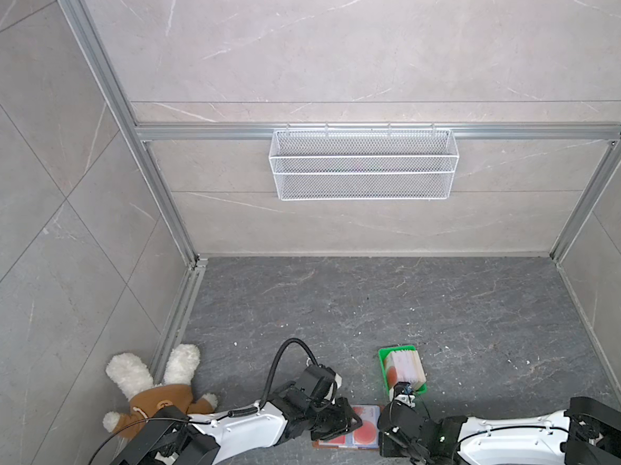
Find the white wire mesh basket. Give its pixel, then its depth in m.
(301, 171), 0.956 m
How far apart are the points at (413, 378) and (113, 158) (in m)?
0.862
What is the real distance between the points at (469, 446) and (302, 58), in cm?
82.0
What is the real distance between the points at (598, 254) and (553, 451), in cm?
79.6
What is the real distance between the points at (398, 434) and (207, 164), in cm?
82.7
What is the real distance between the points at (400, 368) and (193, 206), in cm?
74.9
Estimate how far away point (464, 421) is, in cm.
62.5
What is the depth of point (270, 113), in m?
0.912
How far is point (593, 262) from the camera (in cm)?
112.4
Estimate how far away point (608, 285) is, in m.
1.048
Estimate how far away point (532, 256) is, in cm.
125.4
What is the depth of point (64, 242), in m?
0.739
